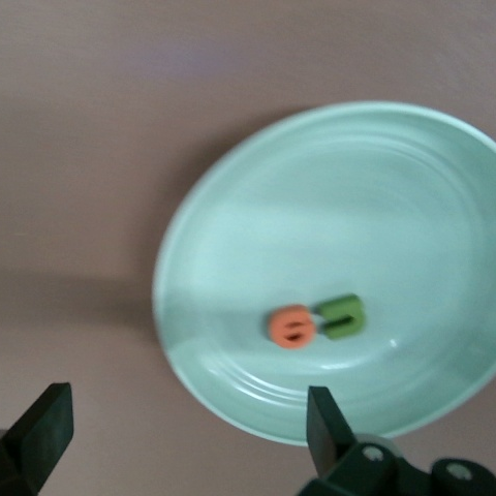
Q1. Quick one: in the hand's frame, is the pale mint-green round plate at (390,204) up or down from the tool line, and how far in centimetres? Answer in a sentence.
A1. For the arm to point straight at the pale mint-green round plate, its up/down shift in the gripper's own frame is 7.8 centimeters up.

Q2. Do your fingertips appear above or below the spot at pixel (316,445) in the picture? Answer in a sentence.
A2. The fingertips appear above the spot at pixel (316,445) in the picture.

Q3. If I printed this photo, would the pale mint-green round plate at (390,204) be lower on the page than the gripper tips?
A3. No.

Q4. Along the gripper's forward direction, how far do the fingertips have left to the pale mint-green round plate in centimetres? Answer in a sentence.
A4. The approach-axis offset between the TCP and the pale mint-green round plate is 5.1 centimeters.

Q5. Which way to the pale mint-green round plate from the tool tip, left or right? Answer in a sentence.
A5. Relative to the gripper, the pale mint-green round plate is on the right.

